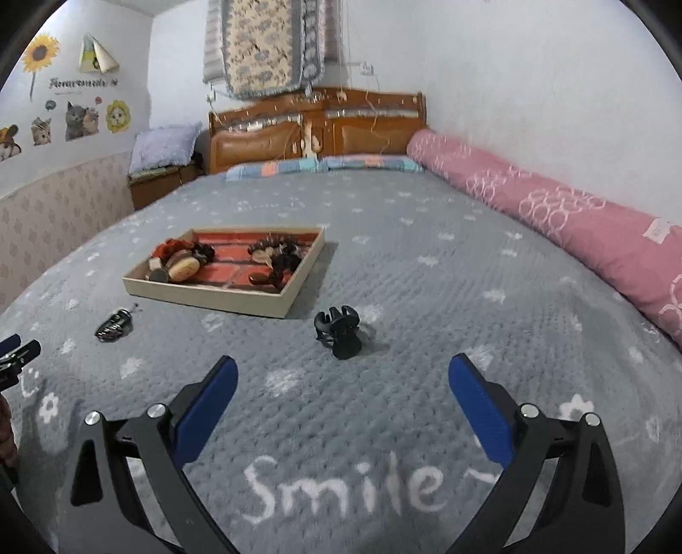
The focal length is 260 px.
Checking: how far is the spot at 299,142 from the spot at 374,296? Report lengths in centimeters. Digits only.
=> 182.3
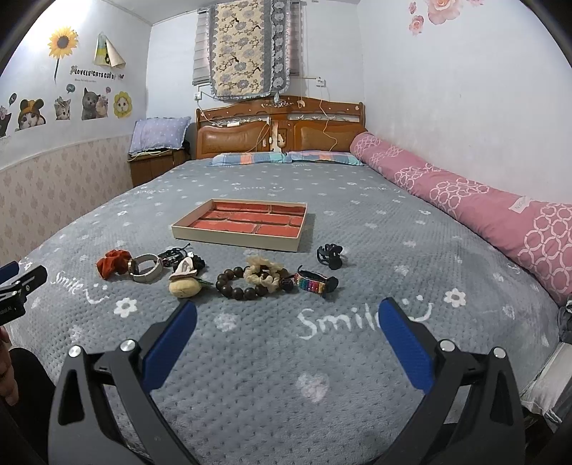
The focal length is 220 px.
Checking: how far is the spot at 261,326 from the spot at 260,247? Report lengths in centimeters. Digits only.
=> 22.7
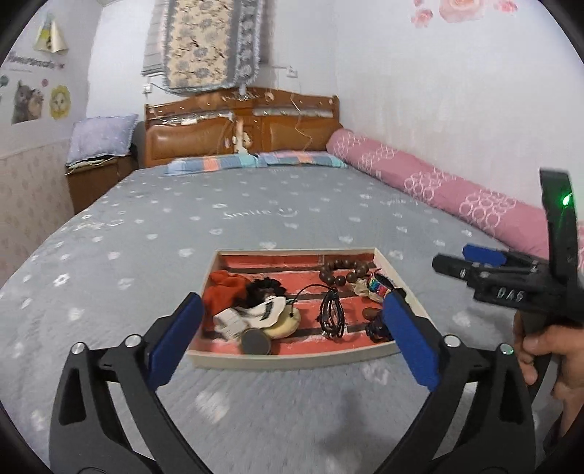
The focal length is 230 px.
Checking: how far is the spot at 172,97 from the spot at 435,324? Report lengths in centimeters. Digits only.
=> 220.4
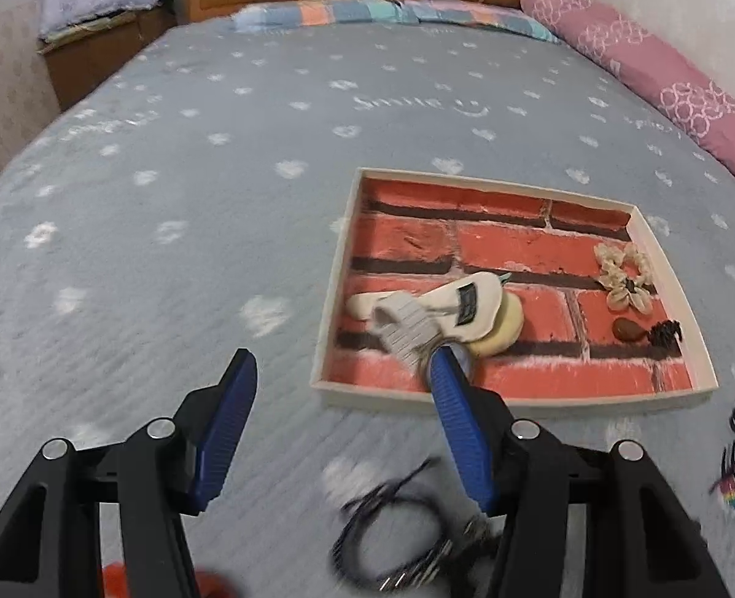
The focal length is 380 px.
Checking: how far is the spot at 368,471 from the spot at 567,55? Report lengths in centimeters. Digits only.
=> 141.7
